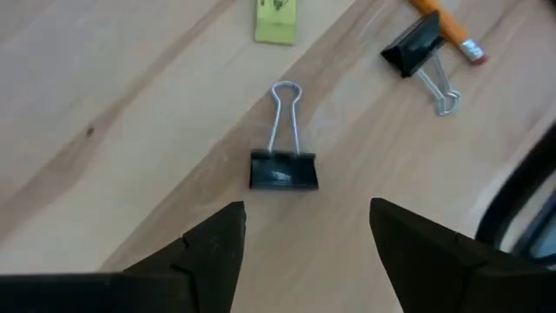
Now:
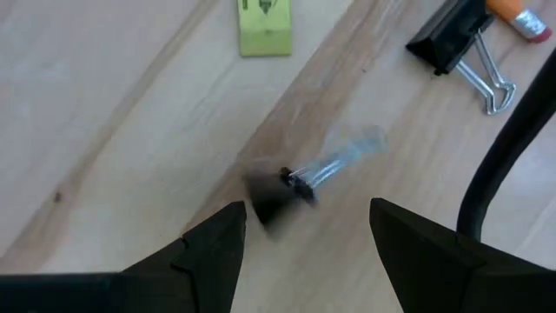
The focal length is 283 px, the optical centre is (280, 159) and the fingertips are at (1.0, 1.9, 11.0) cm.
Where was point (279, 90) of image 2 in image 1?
[282, 70]
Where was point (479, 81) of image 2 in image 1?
[433, 86]
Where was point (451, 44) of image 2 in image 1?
[414, 54]
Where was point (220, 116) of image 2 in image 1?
[233, 84]
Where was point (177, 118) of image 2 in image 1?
[198, 81]
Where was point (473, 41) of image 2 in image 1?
[431, 55]
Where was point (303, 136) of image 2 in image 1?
[297, 108]
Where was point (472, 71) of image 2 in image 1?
[429, 78]
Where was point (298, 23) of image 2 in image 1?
[301, 21]
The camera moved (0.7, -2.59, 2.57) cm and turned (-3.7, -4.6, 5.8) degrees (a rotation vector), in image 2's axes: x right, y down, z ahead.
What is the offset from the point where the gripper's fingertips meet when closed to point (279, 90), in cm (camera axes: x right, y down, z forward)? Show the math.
Same point in image 1: (282, 70)
Lens distortion: small
Without the rotation = (282, 70) rotated by (3.7, 4.6, -5.8) degrees = (295, 48)
Parallax in y = 48 - 90 = -42 px
Pixels from centre = 48 - 159 = -111 px
Depth = (focal length × move down - pixels from centre × move ahead) / parallax = (283 × (-2.59) - (-111) × 2.57) / (-42) = (-732.97 - (-285.27)) / (-42) = -447.7 / (-42) = 10.7 cm
Right of the camera = (x - centre x) × depth / focal length = (279 - 280) × 10.7 / 283 = 0.0 cm
Down from the camera = (y - centre y) × depth / focal length = (90 - 159) × 10.7 / 283 = -2.6 cm
Offset = (right, down, depth) - fingertips = (0.0, -2.6, 10.7) - (1.0, 1.9, 11.0) = (-1.0, -4.5, -0.3) cm
Would closing now pinch that exact spot? no
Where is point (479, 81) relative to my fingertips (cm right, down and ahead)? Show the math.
Same point in image 1: (433, 86)
Lens distortion: small
Without the rotation = (433, 86) rotated by (3.7, 4.6, -5.8) degrees = (458, 45)
Parallax in y = 45 - 81 = -36 px
Pixels from centre = 45 - 159 = -114 px
Depth = (focal length × move down - pixels from centre × move ahead) / parallax = (283 × (-2.59) - (-114) × 2.57) / (-36) = (-732.97 - (-292.98)) / (-36) = -439.99 / (-36) = 12.2 cm
Right of the camera = (x - centre x) × depth / focal length = (479 - 280) × 12.2 / 283 = 8.6 cm
Down from the camera = (y - centre y) × depth / focal length = (81 - 159) × 12.2 / 283 = -3.4 cm
Offset = (right, down, depth) - fingertips = (8.6, -3.4, 12.2) - (1.0, 1.9, 11.0) = (7.6, -5.3, 1.2) cm
Would closing now pinch that exact spot? no
